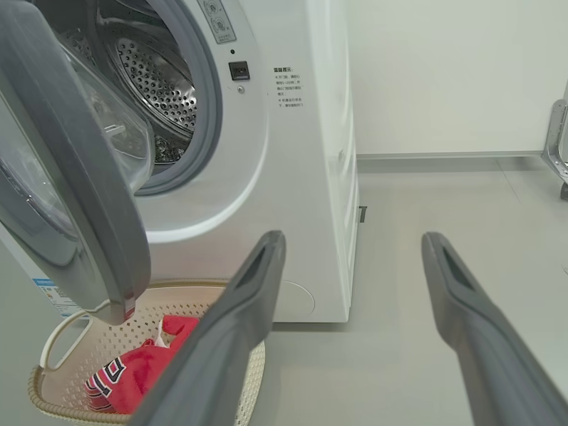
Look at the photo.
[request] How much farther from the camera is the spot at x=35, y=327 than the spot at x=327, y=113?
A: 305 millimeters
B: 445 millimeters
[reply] A
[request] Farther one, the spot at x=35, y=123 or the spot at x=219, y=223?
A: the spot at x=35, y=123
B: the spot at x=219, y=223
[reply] B
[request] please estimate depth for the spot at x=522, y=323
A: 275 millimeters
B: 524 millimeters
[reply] B
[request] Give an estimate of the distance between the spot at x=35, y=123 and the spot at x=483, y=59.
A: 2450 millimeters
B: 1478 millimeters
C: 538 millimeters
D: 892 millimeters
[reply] D
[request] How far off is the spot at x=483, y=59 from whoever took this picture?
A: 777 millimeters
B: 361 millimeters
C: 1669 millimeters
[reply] A
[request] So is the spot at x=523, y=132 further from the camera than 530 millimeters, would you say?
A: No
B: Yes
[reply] B
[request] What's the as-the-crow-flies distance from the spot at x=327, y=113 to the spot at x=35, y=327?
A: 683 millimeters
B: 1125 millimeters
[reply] A
